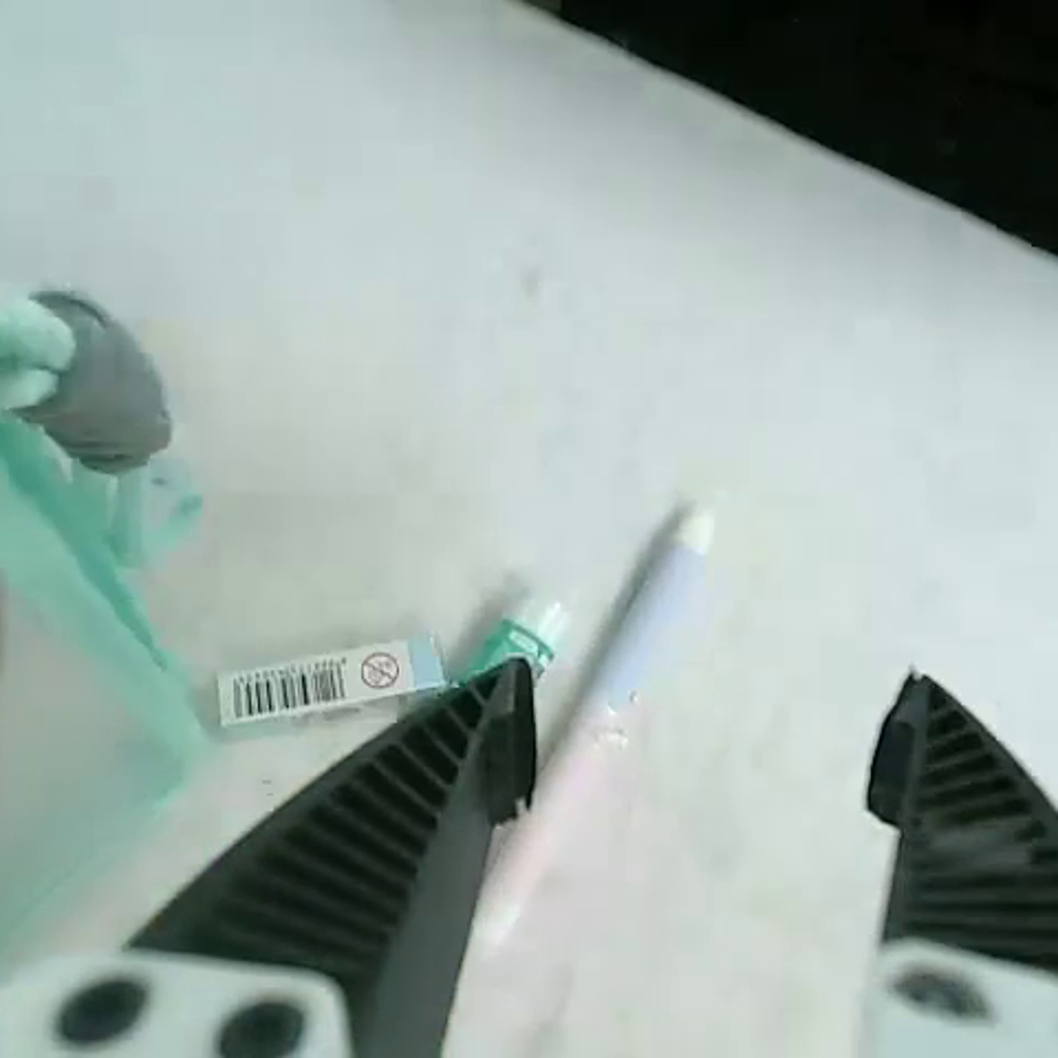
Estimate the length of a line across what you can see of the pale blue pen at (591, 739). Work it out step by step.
Real size ~ 15.1 cm
Edges: (481, 948), (711, 514)
Size in the image = sqrt((711 - 481)**2 + (948 - 514)**2) = 491 px
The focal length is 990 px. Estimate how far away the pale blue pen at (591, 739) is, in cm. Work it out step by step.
Depth = focal length * real size / size in the image = 990 * 15.1 / 491 = 30.4 cm
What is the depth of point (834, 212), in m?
0.39
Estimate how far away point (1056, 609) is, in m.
0.34
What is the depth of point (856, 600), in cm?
33.2
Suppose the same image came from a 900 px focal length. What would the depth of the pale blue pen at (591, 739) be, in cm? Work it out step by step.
Depth = focal length * real size / size in the image = 900 * 15.1 / 491 = 27.7 cm
